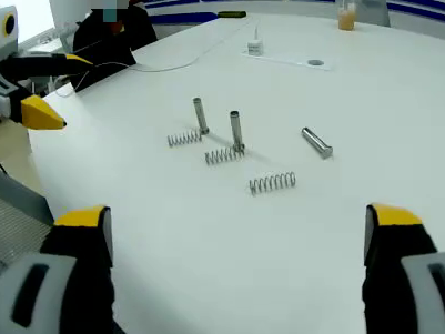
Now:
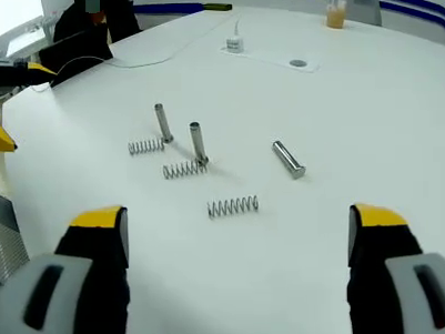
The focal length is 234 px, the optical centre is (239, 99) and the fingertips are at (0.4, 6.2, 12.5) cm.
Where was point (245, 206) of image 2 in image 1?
[284, 182]
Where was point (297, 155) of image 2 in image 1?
[324, 139]
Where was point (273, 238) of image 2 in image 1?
[310, 208]
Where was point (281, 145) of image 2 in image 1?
[309, 130]
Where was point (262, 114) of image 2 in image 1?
[289, 107]
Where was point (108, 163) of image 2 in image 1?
[146, 157]
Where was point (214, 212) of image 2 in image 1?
[256, 188]
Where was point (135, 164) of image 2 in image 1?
[175, 154]
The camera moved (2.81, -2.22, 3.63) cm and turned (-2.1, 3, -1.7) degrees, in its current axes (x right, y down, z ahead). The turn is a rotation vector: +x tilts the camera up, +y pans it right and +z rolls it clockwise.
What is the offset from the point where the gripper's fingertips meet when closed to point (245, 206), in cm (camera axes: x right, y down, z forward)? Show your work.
Same point in image 1: (284, 182)
Lens distortion: too large to triangulate
Depth ≈ 22.4 cm
Right of the camera ≈ 0.7 cm
Down from the camera ≈ 11.2 cm
From the fingertips = (right, down, depth) - fingertips = (0.7, 11.2, 22.4) - (0.4, 6.2, 12.5) = (0.3, 5.0, 9.9) cm
Would the fingertips close on that exact spot? no
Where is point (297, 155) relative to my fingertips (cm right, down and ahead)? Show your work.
Same point in image 1: (324, 139)
Lens distortion: small
Corrected for the turn = (324, 139) rotated by (2.1, -3, 1.7) degrees = (309, 132)
Disparity in y = 132 - 155 = -23 px
Pixels from centre = 132 - 99 = 33 px
Depth = (focal length * move down - pixels from centre * move ahead) / disparity = (234 * (-2.22) - 33 * 3.63) / (-23) = (-519.48 - 119.79) / (-23) = -639.27 / (-23) = 27.8 cm
Right of the camera ≈ 7.3 cm
Down from the camera ≈ 7.0 cm
From the fingertips = (right, down, depth) - fingertips = (7.3, 7.0, 27.8) - (0.4, 6.2, 12.5) = (6.9, 0.8, 15.3) cm
Would the fingertips close on that exact spot? no
